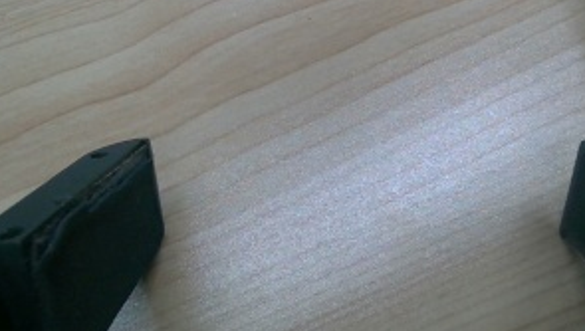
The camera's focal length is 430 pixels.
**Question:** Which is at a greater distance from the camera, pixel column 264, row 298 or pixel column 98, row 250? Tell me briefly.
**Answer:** The more distant is pixel column 264, row 298.

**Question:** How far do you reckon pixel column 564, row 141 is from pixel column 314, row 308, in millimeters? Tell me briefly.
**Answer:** About 75 mm.

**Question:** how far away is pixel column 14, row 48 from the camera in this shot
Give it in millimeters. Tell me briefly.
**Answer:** I'd estimate 126 mm.

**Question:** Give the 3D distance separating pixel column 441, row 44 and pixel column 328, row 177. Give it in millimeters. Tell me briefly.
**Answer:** That's roughly 51 mm.

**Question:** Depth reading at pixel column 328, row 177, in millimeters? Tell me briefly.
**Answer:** Somewhere near 105 mm.

